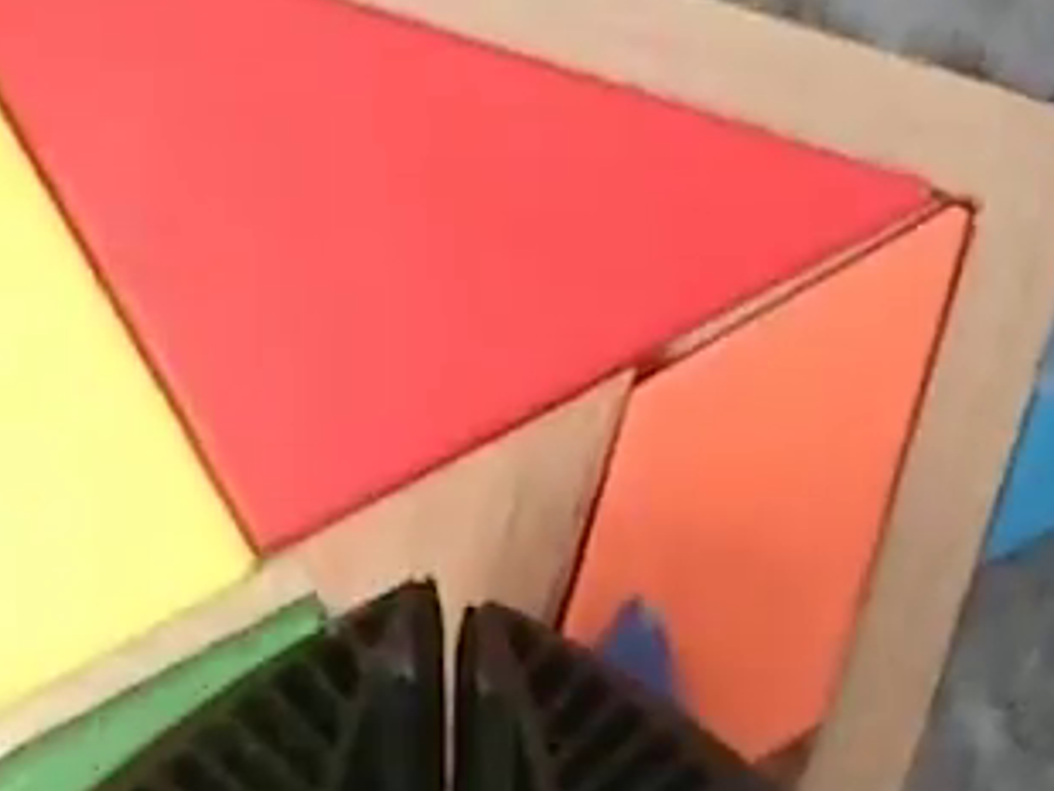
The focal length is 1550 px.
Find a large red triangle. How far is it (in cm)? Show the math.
Location: (373, 233)
Endpoints: (246, 527), (405, 23)
Size in the image = √((405 - 246)² + (527 - 23)²) = 528 px
Physical size ≈ 4.7 cm
Depth = focal length · physical size / size in the image = 1550 · 4.7 / 528 = 13.8 cm
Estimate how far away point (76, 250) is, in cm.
13.7
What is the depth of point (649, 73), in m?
0.139
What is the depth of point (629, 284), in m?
0.139
